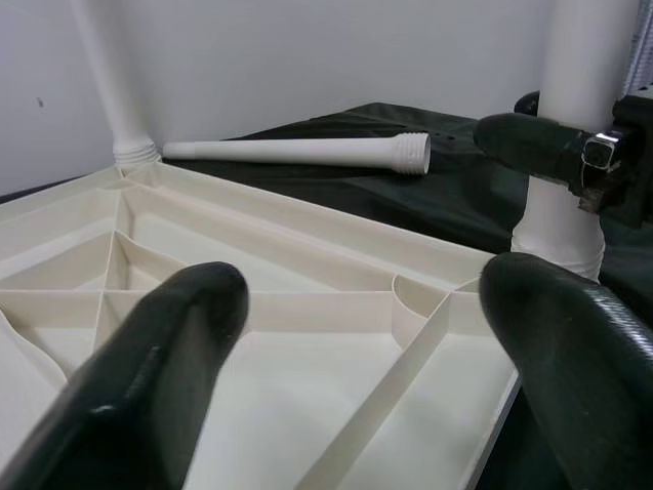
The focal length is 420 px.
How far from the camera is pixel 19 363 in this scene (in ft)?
0.68

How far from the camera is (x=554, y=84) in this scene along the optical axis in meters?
0.21

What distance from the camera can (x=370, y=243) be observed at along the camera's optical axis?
29.8cm

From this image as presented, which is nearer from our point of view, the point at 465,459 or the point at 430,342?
the point at 465,459

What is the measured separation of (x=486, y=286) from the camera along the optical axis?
0.10 m

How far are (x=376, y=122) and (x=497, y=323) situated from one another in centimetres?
69.7

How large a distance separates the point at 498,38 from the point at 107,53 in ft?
2.32

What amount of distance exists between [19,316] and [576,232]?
0.33 metres

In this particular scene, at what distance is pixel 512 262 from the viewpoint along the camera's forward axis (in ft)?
0.30

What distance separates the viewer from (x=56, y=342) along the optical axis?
23.1 cm

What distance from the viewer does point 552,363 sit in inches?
2.96

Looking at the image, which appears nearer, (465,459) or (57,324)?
(465,459)

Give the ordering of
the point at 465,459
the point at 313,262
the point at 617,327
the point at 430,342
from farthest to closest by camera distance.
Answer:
the point at 313,262 → the point at 430,342 → the point at 465,459 → the point at 617,327

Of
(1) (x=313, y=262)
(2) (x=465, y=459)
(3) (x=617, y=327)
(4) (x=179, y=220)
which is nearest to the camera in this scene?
(3) (x=617, y=327)

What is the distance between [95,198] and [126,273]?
174 millimetres

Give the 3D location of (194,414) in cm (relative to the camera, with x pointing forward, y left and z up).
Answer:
(7.3, 2.3, -3.0)

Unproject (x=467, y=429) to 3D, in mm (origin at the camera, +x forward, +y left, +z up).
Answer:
(163, -56, -73)

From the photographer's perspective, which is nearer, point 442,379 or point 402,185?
point 442,379

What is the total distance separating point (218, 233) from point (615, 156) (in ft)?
0.98

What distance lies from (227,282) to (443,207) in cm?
35.0

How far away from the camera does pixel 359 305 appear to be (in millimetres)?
239

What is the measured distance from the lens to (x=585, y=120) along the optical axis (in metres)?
0.20

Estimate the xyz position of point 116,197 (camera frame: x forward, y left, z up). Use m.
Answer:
(0.445, 0.226, 0.051)
